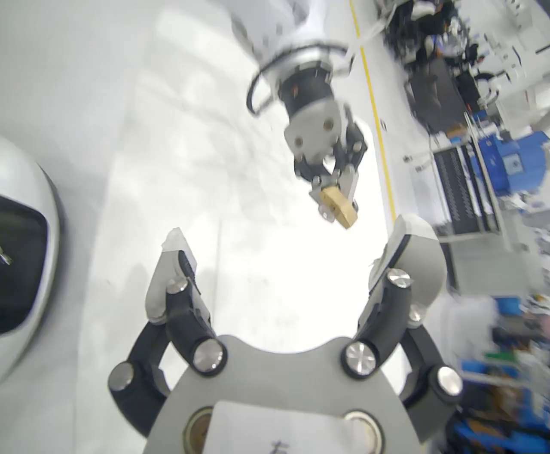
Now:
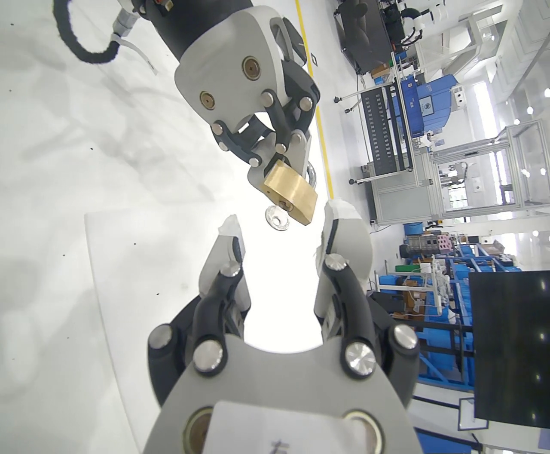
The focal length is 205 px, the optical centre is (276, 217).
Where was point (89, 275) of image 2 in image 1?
[212, 254]
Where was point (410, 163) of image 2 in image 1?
[496, 224]
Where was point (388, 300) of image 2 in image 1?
[472, 392]
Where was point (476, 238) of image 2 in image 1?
out of view
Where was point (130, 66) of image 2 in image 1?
[250, 139]
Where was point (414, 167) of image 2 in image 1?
[502, 230]
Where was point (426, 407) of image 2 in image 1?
out of view
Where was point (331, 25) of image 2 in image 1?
[401, 94]
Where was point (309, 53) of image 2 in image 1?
[378, 120]
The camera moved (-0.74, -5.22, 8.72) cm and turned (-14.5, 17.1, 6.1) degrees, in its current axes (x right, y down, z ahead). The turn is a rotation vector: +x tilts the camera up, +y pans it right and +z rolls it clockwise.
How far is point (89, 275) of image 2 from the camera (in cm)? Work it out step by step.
Match in image 1: (212, 254)
Lens distortion: too large to triangulate
Depth by eye: about 16.1 cm
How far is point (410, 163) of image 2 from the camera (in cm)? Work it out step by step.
Match in image 1: (496, 224)
Lens distortion: too large to triangulate
Depth by eye: about 225.2 cm
